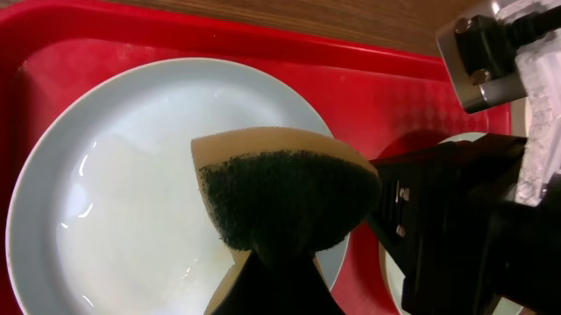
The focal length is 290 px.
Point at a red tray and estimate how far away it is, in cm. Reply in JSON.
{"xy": [379, 92], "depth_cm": 23.5}
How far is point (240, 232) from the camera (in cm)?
7.6
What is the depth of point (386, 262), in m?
0.22
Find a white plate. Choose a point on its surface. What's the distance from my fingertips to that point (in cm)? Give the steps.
Where the fingertips would meet: pixel (278, 258), depth ≈ 9.5 cm
White plate: pixel (116, 249), depth ≈ 16.0 cm
Forward = object depth - fingertip depth = 16.0 - 9.5 = 6.5 cm
Right of the fingertips ≈ -9.3 cm
Down from the fingertips ≈ 1.8 cm
Distance = √(forward² + right² + down²) = √(6.5² + (-9.3)² + 1.8²) = 11.5 cm
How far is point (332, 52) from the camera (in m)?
0.20
